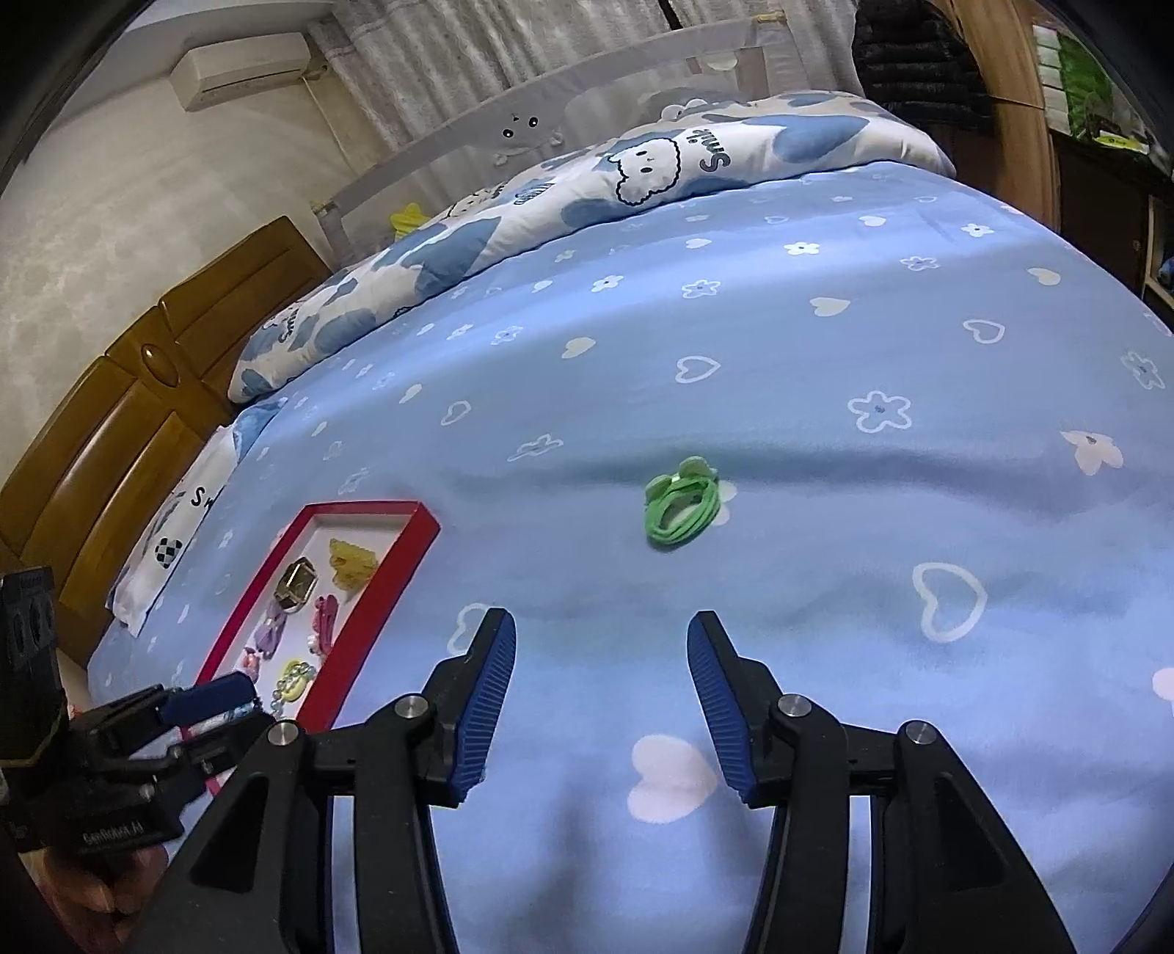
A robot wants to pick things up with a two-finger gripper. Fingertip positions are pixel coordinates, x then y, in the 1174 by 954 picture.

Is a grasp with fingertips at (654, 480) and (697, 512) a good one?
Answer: Yes

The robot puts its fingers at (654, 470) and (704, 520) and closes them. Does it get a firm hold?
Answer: Yes

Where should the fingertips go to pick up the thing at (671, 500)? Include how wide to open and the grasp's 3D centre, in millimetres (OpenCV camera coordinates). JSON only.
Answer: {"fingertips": [[660, 471], [700, 517]], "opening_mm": 47, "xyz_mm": [46, -6, 250]}

